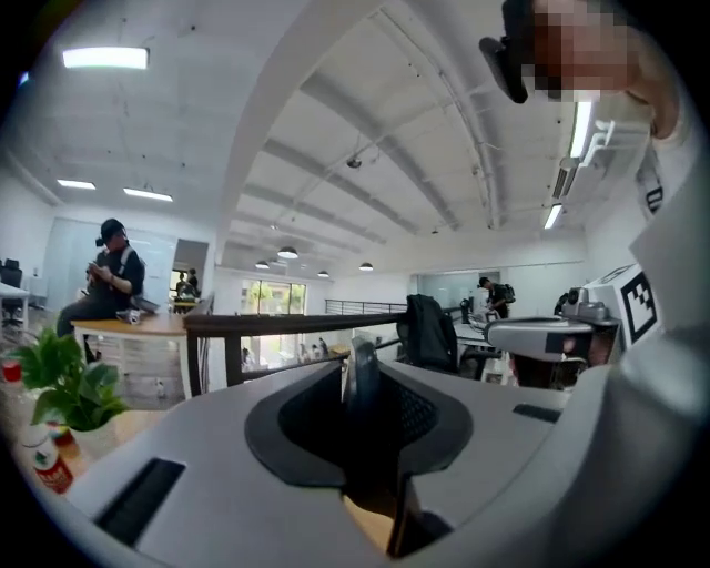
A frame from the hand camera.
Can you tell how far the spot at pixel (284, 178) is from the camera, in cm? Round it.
Depth: 338 centimetres.
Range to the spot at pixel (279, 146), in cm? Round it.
Maybe 252 centimetres.
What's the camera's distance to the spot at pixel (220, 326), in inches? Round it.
19 inches, roughly.
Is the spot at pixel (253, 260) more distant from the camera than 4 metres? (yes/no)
Yes
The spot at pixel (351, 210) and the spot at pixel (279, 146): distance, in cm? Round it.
278 centimetres
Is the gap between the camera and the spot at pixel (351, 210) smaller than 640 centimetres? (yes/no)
Yes
